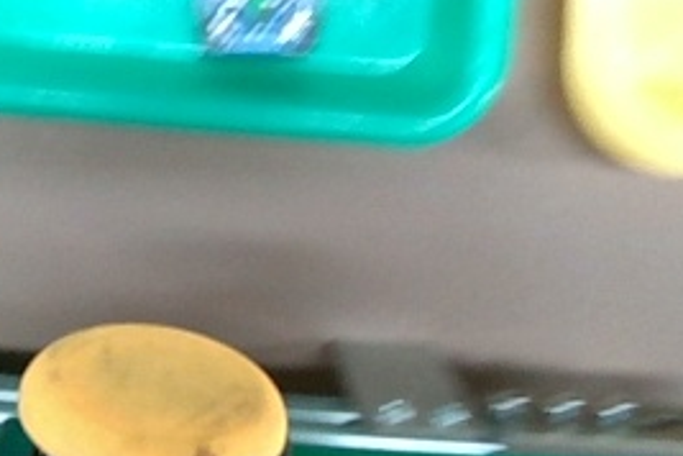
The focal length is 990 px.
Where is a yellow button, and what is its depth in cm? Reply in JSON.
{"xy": [164, 416], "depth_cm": 13.8}
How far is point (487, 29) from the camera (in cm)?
29.2
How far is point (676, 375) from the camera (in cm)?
32.8
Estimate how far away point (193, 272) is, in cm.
32.8
